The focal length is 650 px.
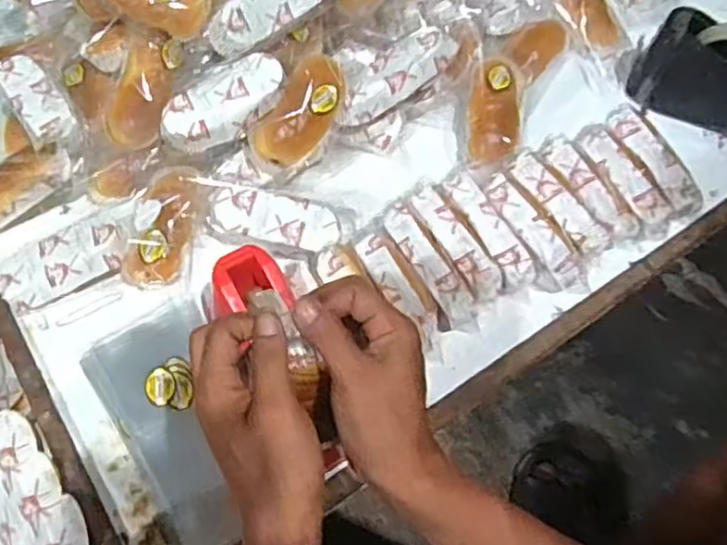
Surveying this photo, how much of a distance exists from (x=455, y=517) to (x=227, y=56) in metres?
0.511

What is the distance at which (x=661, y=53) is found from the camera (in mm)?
873

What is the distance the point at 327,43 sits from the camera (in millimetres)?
770

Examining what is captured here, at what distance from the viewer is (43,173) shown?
0.654 meters

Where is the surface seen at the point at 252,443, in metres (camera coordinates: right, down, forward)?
(-0.063, 0.092, 0.358)

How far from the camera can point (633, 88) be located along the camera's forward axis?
0.901m

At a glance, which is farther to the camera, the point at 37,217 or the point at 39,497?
the point at 37,217

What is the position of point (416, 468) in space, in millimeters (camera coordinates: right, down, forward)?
(26, 109, 386)

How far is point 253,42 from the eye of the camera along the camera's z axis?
675 mm

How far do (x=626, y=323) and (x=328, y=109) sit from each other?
617mm

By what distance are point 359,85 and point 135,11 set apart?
0.860 ft

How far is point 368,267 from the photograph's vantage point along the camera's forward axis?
0.675 m

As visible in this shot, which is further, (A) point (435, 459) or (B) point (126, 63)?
(B) point (126, 63)

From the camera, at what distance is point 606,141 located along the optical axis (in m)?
0.793

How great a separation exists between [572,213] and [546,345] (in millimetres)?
149

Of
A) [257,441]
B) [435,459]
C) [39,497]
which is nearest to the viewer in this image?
[257,441]

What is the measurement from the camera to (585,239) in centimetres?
73.0

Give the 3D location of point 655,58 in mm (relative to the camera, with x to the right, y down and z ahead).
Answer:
(366, -278, 878)

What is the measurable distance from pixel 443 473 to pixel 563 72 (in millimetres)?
675

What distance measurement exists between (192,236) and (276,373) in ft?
1.285

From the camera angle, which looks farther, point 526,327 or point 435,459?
point 526,327

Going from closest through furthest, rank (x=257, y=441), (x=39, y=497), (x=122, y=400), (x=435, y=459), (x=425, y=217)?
(x=257, y=441)
(x=435, y=459)
(x=39, y=497)
(x=122, y=400)
(x=425, y=217)

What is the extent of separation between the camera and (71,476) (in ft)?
1.937
